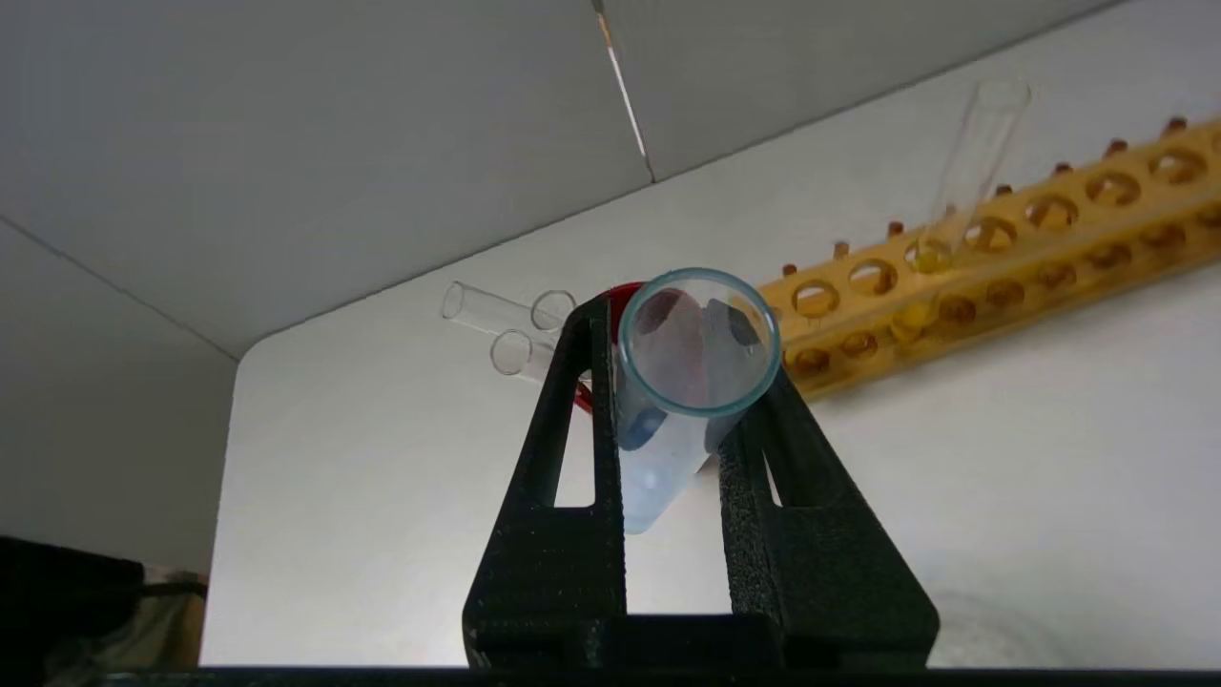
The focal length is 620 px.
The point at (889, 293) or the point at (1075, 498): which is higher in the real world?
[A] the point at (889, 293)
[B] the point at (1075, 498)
[A] the point at (889, 293)

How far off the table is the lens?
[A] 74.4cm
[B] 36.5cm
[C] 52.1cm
[B] 36.5cm

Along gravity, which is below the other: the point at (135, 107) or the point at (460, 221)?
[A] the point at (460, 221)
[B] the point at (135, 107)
[A] the point at (460, 221)

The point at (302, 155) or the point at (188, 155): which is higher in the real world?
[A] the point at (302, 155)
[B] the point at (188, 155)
[B] the point at (188, 155)

